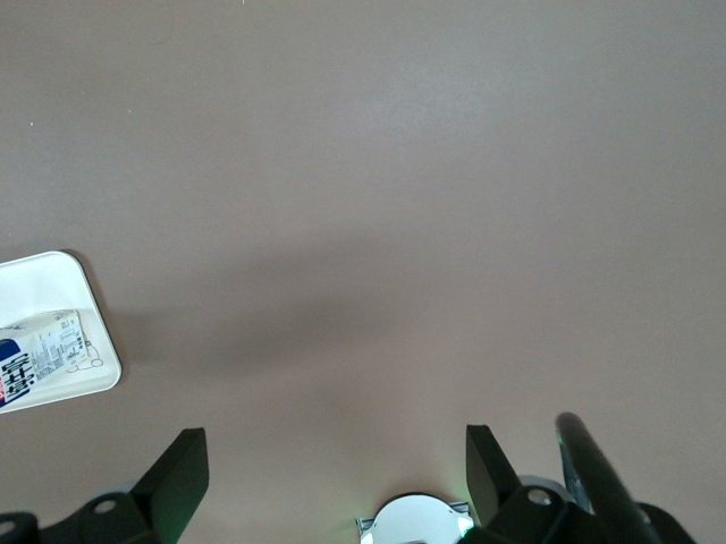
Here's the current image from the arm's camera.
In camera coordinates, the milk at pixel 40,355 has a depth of 56 centimeters.
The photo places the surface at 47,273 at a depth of 63 centimeters.
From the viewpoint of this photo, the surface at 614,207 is 60 centimeters away.
